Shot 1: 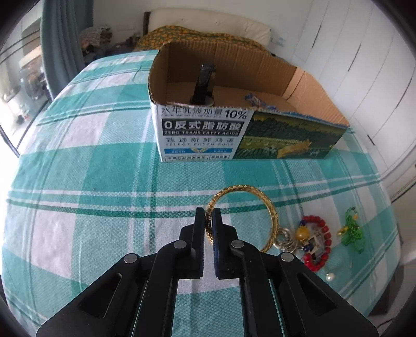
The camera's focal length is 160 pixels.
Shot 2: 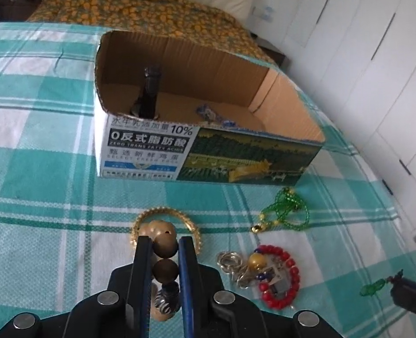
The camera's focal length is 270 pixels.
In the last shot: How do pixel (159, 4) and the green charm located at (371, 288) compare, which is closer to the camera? the green charm located at (371, 288)
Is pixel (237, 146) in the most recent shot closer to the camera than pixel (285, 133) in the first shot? no
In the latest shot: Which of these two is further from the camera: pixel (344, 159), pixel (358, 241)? pixel (344, 159)
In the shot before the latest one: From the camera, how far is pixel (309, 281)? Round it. about 5 cm
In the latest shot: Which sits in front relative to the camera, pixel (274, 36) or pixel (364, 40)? pixel (364, 40)
